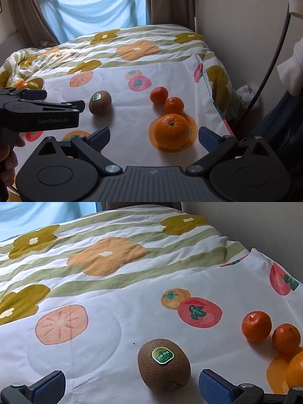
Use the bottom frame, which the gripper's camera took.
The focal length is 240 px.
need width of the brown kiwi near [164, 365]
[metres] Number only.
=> 0.048
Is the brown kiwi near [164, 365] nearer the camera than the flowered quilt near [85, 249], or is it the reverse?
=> brown kiwi
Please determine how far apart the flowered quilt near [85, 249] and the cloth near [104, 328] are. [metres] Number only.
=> 0.687
